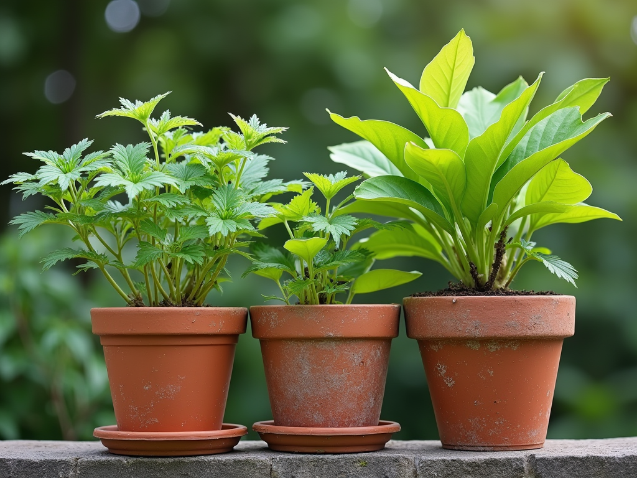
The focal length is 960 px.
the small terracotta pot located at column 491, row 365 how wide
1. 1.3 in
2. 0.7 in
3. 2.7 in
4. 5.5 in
4
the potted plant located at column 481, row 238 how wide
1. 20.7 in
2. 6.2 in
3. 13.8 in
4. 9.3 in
4
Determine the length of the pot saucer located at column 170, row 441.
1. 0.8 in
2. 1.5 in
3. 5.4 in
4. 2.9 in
3
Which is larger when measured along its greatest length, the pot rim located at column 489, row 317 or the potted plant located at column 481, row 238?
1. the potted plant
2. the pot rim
1
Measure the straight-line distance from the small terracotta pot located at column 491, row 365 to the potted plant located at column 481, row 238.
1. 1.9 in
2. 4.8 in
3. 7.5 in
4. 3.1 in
2
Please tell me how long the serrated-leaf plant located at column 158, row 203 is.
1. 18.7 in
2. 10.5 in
2
